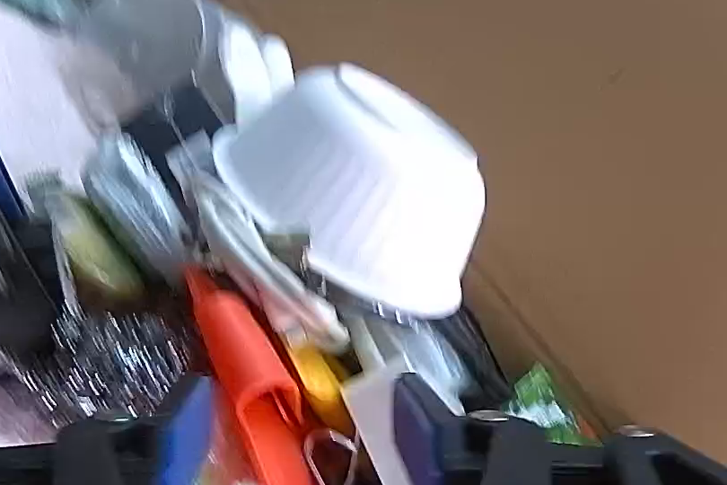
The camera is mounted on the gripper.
In the real world, how wide is the white bowl at (348, 161)? Give it in millimetres. No need to be exact. About 85 mm, judging by the image.
